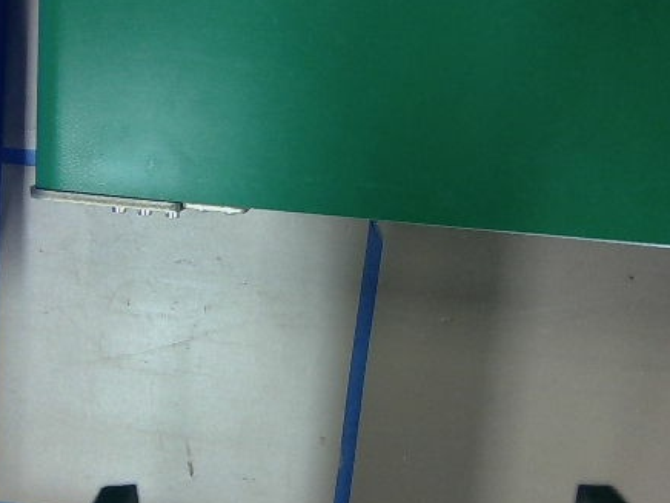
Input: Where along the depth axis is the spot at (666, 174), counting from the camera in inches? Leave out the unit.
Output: 14.5
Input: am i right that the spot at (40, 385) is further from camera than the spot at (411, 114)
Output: Yes
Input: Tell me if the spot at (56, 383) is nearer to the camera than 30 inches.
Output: Yes
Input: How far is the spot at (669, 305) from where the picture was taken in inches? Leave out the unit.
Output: 17.8
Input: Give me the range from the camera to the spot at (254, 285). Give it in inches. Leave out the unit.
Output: 17.6
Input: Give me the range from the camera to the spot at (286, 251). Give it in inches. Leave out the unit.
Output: 17.4
